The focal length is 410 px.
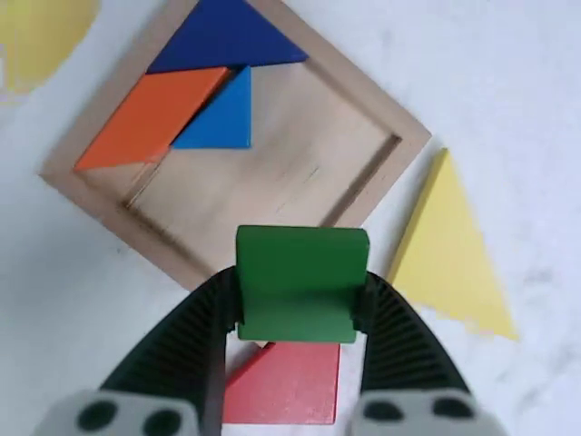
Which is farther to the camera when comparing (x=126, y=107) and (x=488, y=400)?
(x=488, y=400)

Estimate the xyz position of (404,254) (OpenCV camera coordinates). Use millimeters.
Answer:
(48, 17, 186)

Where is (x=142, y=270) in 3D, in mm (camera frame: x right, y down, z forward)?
(-72, 24, 188)

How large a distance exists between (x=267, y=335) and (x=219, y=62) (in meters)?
0.11

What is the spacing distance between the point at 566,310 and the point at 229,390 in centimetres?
17.0

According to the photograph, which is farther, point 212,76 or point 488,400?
point 488,400

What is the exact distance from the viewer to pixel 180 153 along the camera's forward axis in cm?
18.1

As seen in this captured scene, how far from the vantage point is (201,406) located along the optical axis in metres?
0.08

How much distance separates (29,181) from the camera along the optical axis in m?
0.18

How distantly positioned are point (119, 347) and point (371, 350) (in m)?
0.14

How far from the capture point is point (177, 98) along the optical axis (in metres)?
0.17

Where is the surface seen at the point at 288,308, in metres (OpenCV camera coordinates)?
(-0.003, 0.027, 0.122)

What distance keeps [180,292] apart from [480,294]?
14.0 cm

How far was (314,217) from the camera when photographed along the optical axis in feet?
0.61

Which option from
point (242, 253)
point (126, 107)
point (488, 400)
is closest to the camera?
point (242, 253)

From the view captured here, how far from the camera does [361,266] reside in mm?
116

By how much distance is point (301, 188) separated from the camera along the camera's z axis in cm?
18.6

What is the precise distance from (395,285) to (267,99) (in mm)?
101

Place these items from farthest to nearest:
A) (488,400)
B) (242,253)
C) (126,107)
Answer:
(488,400)
(126,107)
(242,253)

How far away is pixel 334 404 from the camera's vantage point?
194 mm

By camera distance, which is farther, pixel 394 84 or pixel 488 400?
pixel 488 400

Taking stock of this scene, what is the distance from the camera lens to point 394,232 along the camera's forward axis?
0.19m

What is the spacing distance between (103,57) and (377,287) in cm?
14.9
